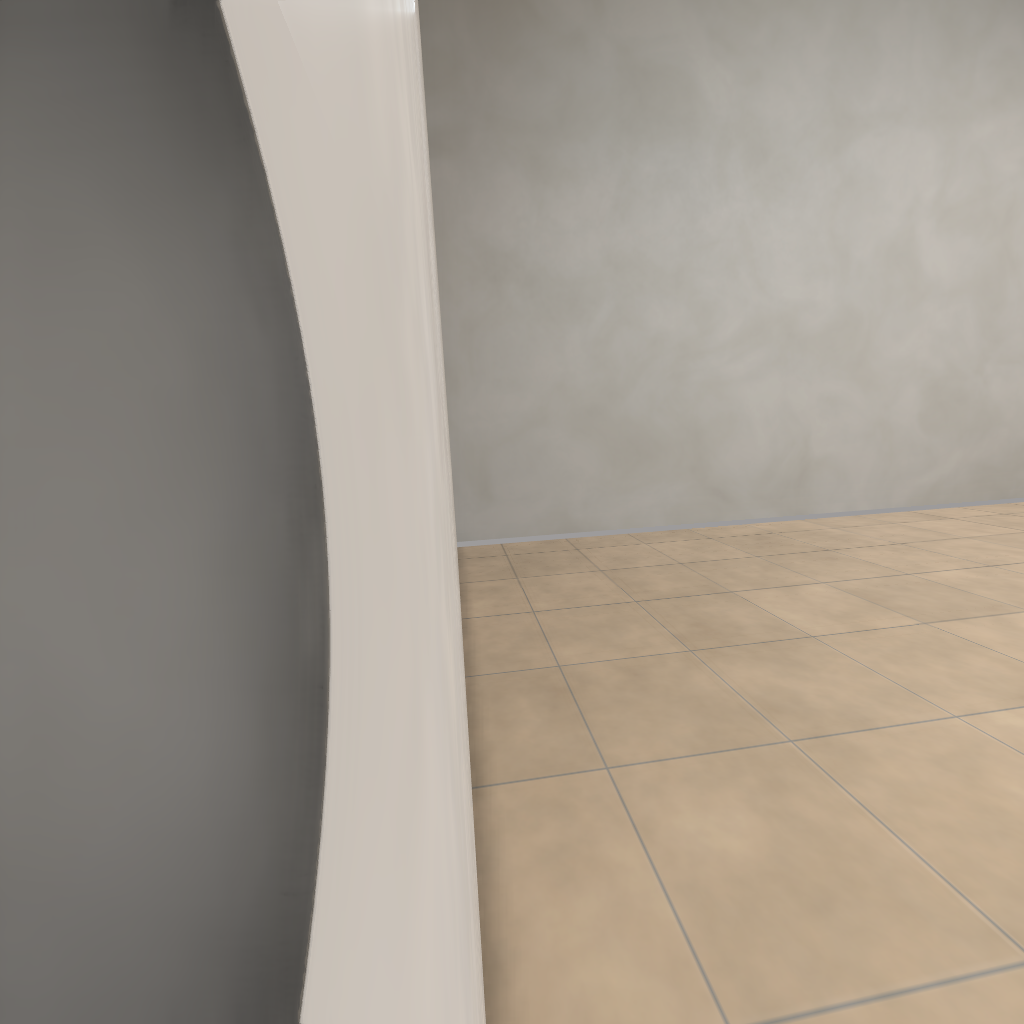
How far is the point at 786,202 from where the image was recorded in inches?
80.41

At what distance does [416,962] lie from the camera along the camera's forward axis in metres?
0.034

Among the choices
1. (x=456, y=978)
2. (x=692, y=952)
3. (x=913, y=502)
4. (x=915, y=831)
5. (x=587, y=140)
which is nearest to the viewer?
(x=456, y=978)

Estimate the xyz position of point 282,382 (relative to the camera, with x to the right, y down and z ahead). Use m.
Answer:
(-0.078, -0.044, 0.152)

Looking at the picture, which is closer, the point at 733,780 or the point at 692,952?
the point at 692,952

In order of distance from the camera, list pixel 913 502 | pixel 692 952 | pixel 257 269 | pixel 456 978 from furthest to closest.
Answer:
pixel 913 502 → pixel 692 952 → pixel 257 269 → pixel 456 978

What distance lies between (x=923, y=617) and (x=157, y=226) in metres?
1.515

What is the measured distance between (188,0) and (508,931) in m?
0.652

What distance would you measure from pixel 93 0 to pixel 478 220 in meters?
2.137

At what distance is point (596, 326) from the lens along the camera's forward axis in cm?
202.1

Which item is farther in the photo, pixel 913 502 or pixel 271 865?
pixel 913 502

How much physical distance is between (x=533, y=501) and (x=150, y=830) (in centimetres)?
205.2

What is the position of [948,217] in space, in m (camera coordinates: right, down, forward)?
(2.113, -1.426, 2.159)

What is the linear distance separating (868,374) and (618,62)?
1832 millimetres

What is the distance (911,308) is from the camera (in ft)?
7.260

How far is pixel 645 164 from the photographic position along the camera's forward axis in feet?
6.343

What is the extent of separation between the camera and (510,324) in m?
1.970

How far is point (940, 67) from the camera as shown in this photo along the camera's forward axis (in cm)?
203.3

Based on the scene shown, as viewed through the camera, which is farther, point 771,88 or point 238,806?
point 771,88

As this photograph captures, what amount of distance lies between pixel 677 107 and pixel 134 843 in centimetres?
267.9

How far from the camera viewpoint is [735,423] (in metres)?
2.190

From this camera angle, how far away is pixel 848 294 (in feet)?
7.076

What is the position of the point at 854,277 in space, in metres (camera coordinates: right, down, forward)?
(1.648, -1.129, 2.146)
